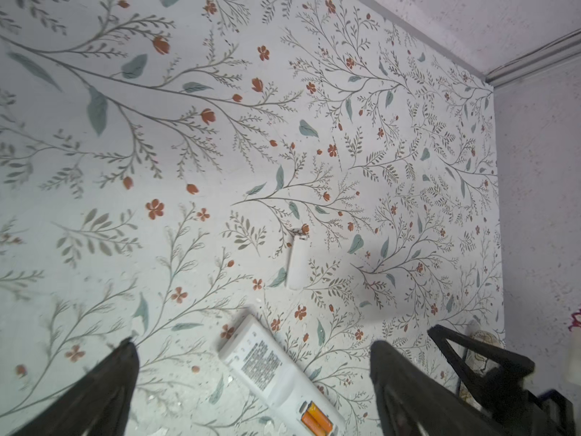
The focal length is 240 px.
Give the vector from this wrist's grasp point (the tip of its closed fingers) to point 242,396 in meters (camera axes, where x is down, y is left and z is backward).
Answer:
(0.125, 0.037, -0.159)

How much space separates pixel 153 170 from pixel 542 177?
0.773 m

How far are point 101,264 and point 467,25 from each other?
2.370 feet

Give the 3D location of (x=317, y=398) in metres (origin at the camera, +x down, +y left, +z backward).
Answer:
(0.190, -0.028, -0.283)

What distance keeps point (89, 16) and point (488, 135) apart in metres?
0.740

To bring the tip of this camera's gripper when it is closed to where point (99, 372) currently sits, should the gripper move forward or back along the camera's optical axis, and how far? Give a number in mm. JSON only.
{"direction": "back", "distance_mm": 27}

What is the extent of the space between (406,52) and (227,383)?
0.545m

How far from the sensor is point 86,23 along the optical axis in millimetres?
187

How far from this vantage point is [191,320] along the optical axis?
226 mm

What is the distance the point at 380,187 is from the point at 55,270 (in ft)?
1.303

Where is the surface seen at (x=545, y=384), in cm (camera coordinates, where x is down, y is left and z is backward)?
(32.1, -51.8, -58.8)

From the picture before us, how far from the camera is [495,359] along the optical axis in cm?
27.7

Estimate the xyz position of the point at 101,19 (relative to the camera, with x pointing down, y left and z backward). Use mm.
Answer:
(-166, 168, -194)

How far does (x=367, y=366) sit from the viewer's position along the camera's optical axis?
0.357 metres

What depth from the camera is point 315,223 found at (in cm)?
31.8

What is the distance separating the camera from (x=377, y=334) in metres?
0.370

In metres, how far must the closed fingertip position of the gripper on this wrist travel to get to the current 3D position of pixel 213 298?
0.162

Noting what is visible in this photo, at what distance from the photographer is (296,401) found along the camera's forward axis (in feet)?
0.873

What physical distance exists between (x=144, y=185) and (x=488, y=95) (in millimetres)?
750

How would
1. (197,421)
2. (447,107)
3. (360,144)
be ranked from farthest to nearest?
(447,107)
(360,144)
(197,421)

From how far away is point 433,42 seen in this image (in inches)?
19.93

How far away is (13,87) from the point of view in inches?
6.23

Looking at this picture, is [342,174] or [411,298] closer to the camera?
[342,174]

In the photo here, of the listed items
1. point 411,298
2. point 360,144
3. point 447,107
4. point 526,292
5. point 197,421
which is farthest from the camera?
point 526,292

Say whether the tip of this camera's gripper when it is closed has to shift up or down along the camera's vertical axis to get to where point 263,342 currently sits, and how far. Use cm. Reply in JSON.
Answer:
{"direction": "down", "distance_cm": 6.9}

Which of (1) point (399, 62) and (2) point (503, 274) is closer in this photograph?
(1) point (399, 62)

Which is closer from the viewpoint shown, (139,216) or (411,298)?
(139,216)
